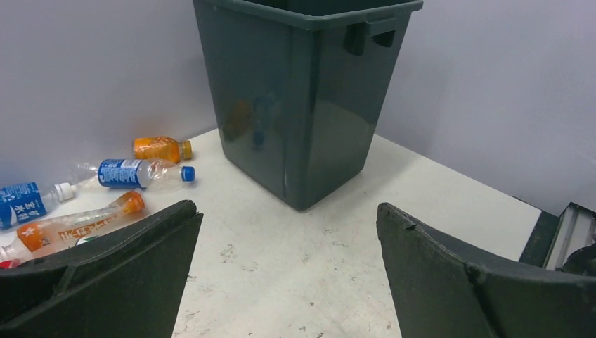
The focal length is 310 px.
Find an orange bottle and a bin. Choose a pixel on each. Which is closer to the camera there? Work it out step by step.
Orange bottle: pixel (160, 147), depth ≈ 63.2 cm
Bin: pixel (301, 54), depth ≈ 37.6 cm
Comparison: 37.6 < 63.2
Answer: bin
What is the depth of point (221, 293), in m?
0.441
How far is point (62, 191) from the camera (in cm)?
55.9
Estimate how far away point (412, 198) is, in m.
0.620
